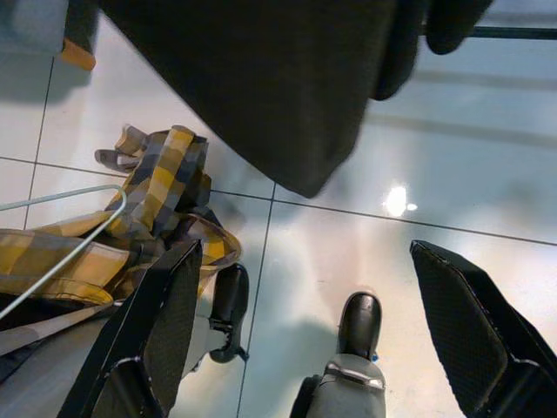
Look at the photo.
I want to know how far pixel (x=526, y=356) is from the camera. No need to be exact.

About 0.07 m.

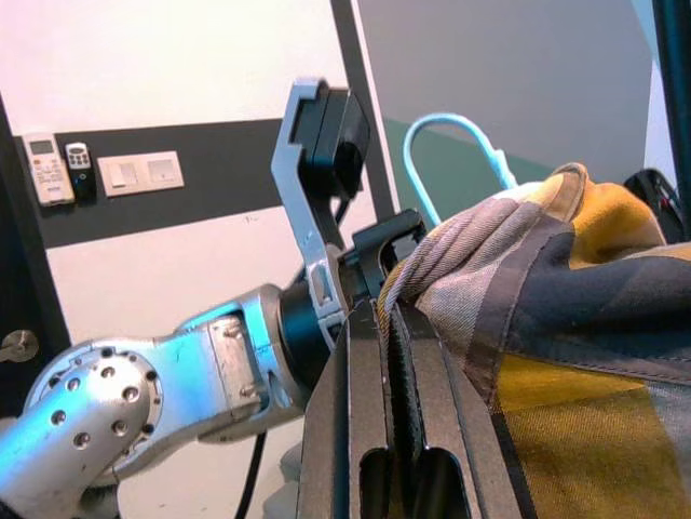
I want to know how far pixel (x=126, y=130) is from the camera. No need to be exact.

About 0.88 m.

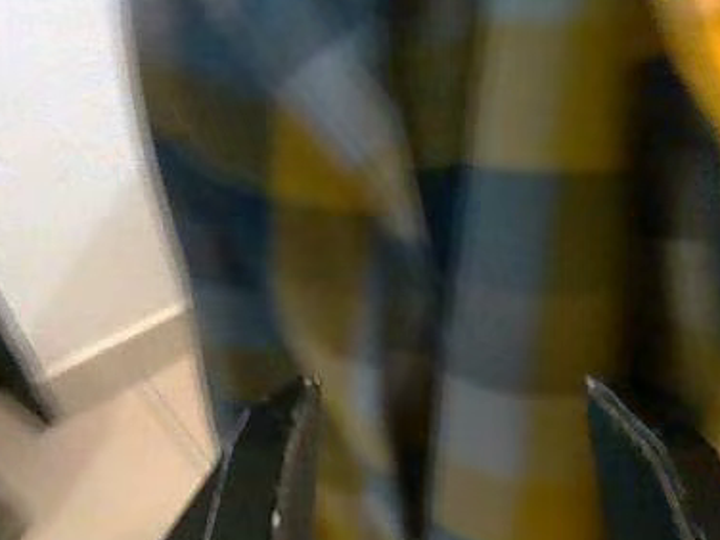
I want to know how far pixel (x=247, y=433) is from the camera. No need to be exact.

About 0.09 m.

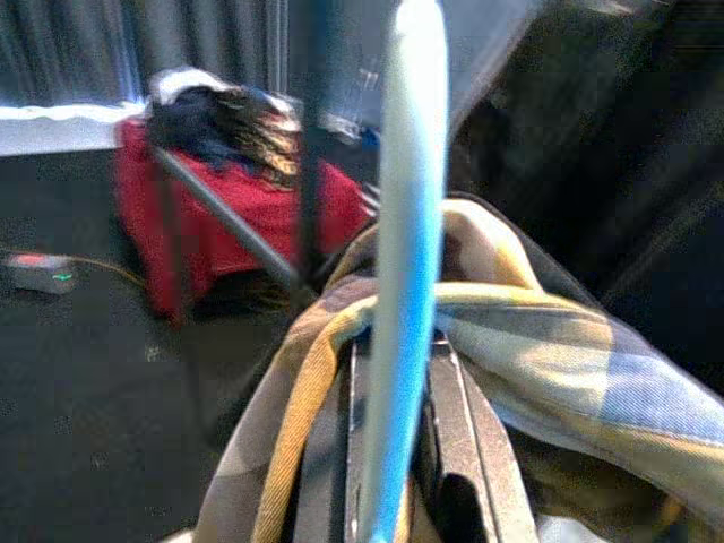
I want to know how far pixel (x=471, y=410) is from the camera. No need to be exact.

About 0.08 m.

